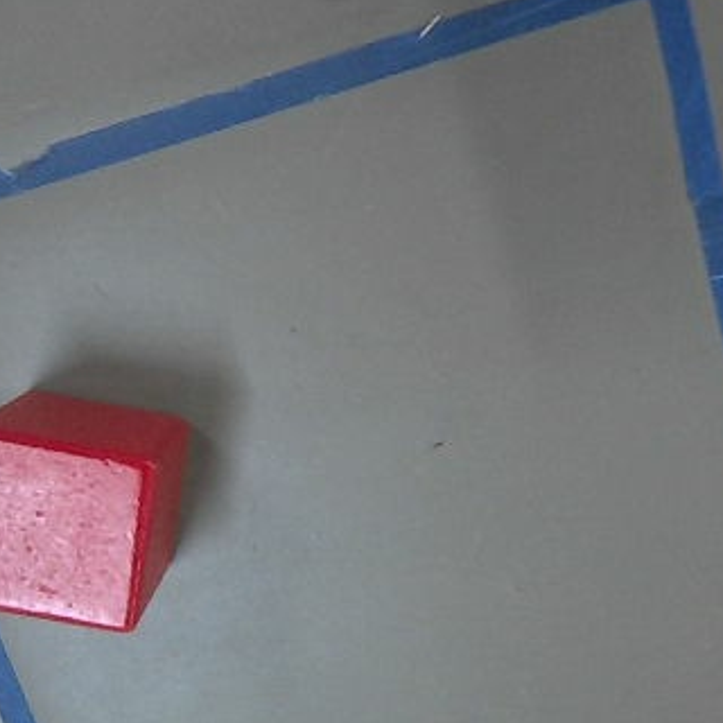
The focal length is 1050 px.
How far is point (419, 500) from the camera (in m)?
0.317
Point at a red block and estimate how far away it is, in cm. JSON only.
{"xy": [68, 520], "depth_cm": 26.9}
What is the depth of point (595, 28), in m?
0.284
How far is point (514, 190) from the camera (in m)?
0.295
